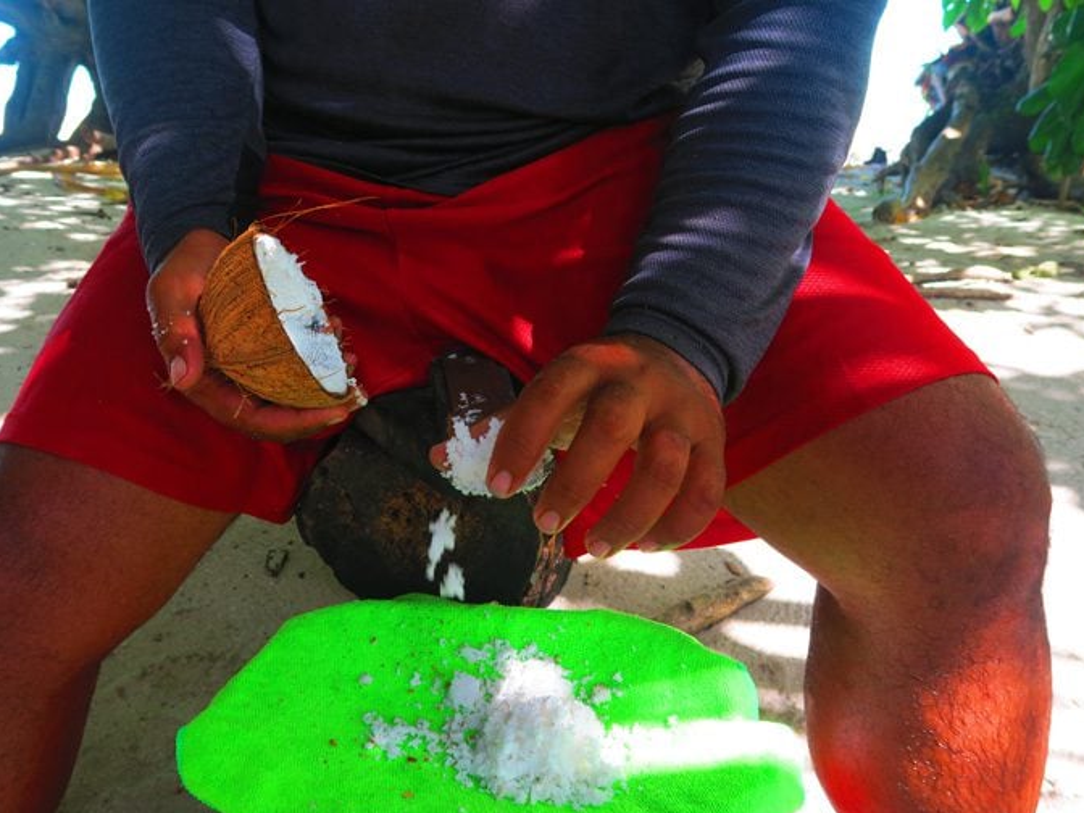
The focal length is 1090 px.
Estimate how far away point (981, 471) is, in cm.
53.8
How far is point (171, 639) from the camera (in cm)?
86.4
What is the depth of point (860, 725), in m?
0.566
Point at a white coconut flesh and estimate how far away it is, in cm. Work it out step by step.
Position in the image: (302, 313)
Endpoints: (260, 233), (342, 396)
Size in pixels = √((342 - 260)² + (396 - 233)²) = 182 px
Actual size ≈ 10.2 cm
Distance from the camera = focal length · actual size / size in pixels = 1090 · 10.2 / 182 = 61.1 cm
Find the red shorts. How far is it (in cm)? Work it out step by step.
Position in the image: (481, 299)
Endpoints: (37, 363), (908, 291)
Size in pixels = √((908 - 37)² + (363 - 291)²) = 874 px
Actual size ≈ 53.2 cm
Distance from the camera = focal length · actual size / size in pixels = 1090 · 53.2 / 874 = 66.3 cm
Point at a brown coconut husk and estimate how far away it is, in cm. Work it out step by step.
Position in the image: (255, 333)
Endpoints: (215, 263), (296, 405)
Size in pixels = √((296 - 215)² + (405 - 263)²) = 163 px
Actual size ≈ 8.9 cm
Distance from the camera = focal length · actual size / size in pixels = 1090 · 8.9 / 163 = 59.5 cm
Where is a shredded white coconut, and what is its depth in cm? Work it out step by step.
Position in the image: (516, 733)
Endpoints: (365, 717), (623, 758)
Size in pixels = √((623 - 365)² + (758 - 717)²) = 261 px
Actual size ≈ 15.2 cm
Distance from the camera = focal length · actual size / size in pixels = 1090 · 15.2 / 261 = 63.5 cm
